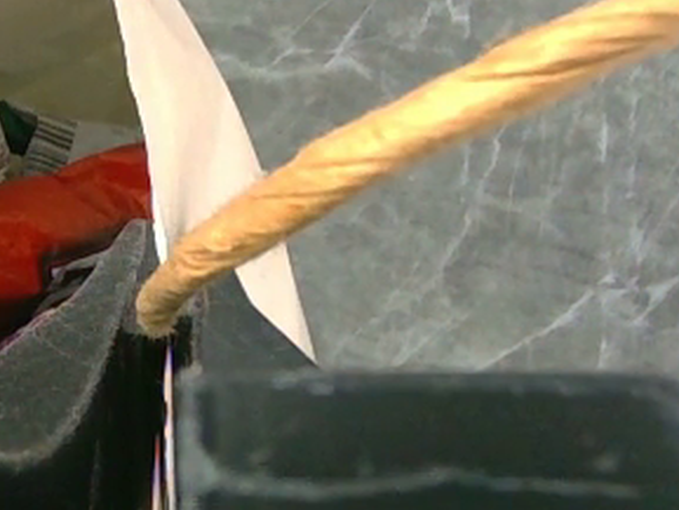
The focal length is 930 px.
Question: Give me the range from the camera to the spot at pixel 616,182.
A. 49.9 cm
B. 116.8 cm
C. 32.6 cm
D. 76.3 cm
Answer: A

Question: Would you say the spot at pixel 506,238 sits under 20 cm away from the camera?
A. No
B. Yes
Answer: A

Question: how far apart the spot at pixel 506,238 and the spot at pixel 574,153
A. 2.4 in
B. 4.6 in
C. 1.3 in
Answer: A

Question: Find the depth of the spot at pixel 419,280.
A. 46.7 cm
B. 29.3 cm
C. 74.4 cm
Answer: A

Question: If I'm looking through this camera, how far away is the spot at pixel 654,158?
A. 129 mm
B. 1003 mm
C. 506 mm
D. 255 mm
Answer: C

